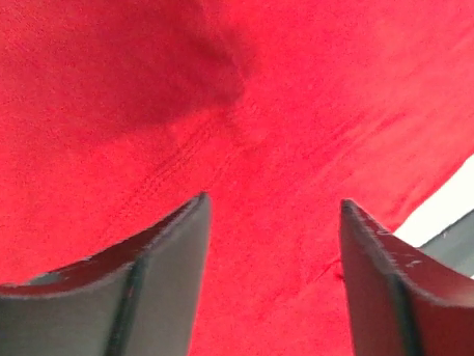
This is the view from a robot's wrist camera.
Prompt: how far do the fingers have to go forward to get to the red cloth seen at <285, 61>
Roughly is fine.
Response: ~0.10m.

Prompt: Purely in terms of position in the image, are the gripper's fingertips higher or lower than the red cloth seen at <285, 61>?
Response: Lower.

